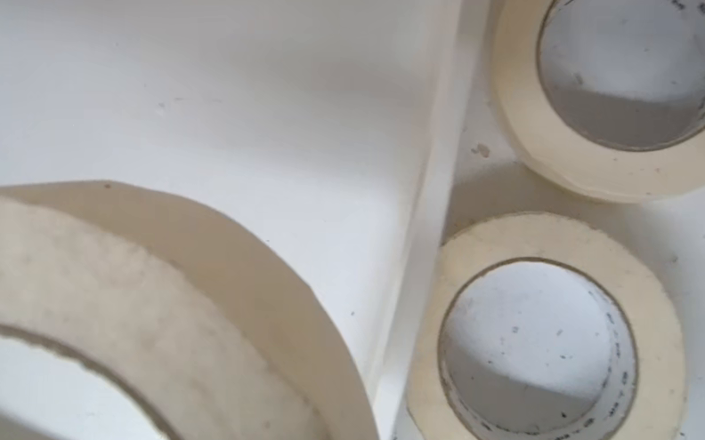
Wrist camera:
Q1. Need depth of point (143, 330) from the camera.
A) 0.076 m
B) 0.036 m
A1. A

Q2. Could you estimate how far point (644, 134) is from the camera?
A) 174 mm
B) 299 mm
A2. B

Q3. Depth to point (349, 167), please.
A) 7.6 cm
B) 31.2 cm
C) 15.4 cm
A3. B

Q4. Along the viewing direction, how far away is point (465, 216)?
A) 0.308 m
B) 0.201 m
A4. A

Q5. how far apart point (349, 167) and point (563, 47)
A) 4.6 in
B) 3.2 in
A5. A

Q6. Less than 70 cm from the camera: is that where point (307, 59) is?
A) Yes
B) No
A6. A

